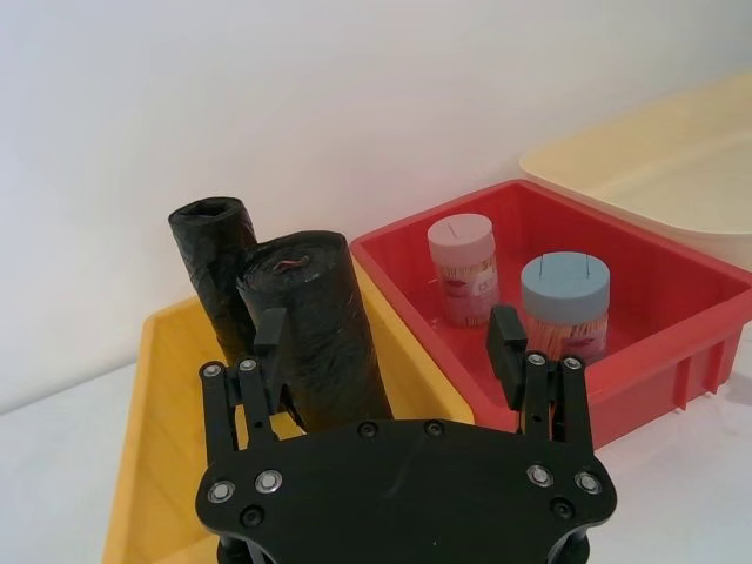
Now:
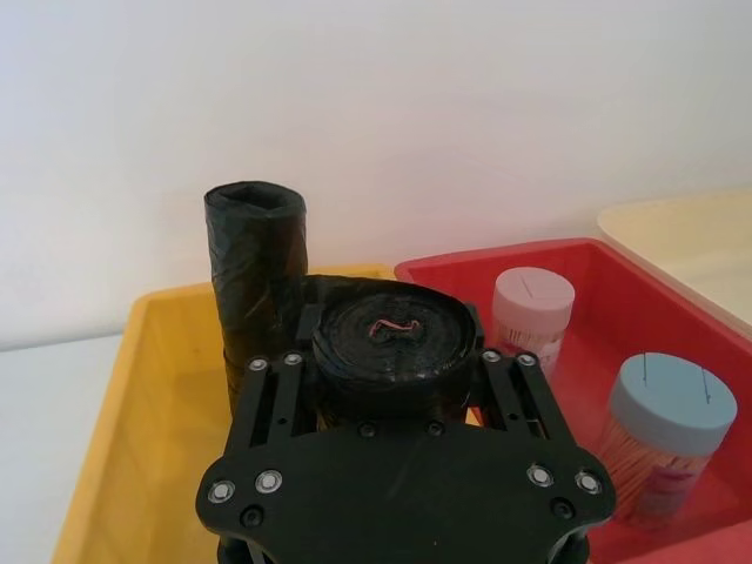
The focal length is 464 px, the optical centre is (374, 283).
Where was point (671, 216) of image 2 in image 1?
[589, 142]
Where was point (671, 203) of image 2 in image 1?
[585, 130]
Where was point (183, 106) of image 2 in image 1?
[143, 155]
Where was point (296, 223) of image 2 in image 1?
[239, 220]
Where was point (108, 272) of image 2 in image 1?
[118, 308]
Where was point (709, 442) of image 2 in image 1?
[591, 307]
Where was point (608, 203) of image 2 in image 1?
[532, 145]
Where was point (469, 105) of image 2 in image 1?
[378, 93]
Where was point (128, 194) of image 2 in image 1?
[118, 239]
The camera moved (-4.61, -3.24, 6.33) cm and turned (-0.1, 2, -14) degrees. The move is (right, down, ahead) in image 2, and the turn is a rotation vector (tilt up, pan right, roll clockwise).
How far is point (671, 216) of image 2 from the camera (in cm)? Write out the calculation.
Same point in image 1: (589, 142)
Lens distortion: small
Corrected for the turn = (589, 142) rotated by (0.1, -2, 14) degrees = (597, 197)
Parallax in x = 597 − 671 = -74 px
Pixels from centre = 597 − 374 = 223 px
Depth = (focal length × move right − pixels from centre × move ahead) / parallax = (464 × (-4.61) − 223 × 6.33) / (-74) = (-2139.04 − 1411.59) / (-74) = -3550.63 / (-74) = 48.0 cm
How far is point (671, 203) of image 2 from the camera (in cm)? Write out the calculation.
Same point in image 1: (585, 130)
Lens distortion: small
Corrected for the turn = (585, 130) rotated by (0.1, -2, 14) degrees = (596, 184)
Parallax in x = 596 − 671 = -75 px
Pixels from centre = 596 − 374 = 222 px
Depth = (focal length × move right − pixels from centre × move ahead) / parallax = (464 × (-4.61) − 222 × 6.33) / (-75) = (-2139.04 − 1405.26) / (-75) = -3544.3 / (-75) = 47.3 cm
